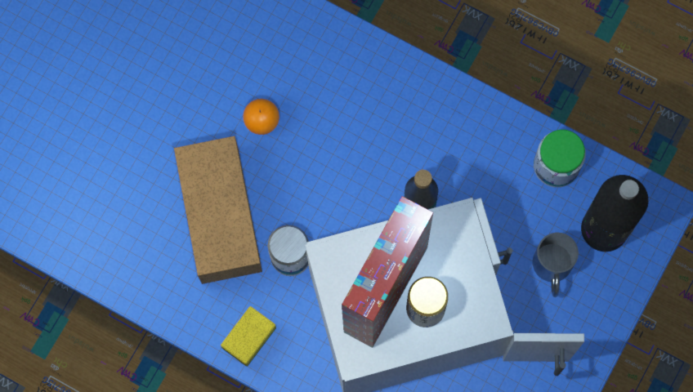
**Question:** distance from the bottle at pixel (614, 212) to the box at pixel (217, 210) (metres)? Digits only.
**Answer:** 0.71

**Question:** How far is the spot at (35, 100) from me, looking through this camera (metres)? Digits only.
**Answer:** 3.27

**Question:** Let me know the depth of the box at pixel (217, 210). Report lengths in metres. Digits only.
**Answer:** 3.13

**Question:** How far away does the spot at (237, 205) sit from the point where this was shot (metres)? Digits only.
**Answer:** 3.14

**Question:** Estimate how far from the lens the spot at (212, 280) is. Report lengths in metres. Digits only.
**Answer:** 3.17

